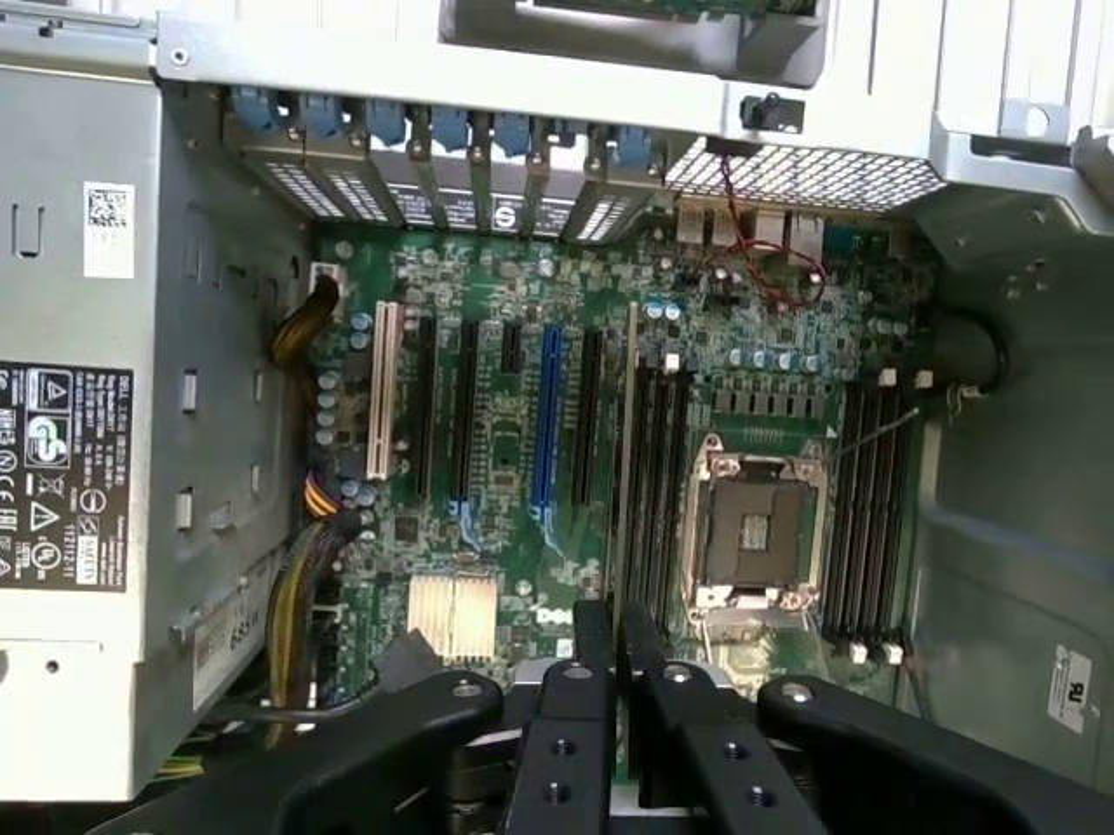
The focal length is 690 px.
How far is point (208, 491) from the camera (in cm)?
24.0
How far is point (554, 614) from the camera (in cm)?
35.8
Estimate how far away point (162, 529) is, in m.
0.208
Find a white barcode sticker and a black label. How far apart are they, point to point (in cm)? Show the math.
White barcode sticker: pixel (108, 228), depth ≈ 18.9 cm
Black label: pixel (65, 477), depth ≈ 19.3 cm
Gap in the image plane ≈ 7.1 cm
Depth gap = 19.3 - 18.9 = 0.4 cm
Total distance = sqrt(gap in the image plane^2 + depth gap^2) = sqrt(7.1^2 + 0.4^2) = 7.1 cm
